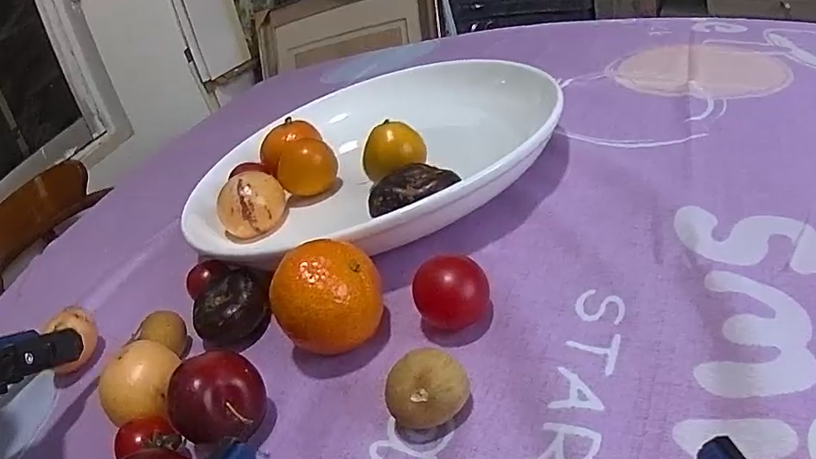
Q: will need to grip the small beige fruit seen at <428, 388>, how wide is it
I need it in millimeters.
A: 29 millimetres
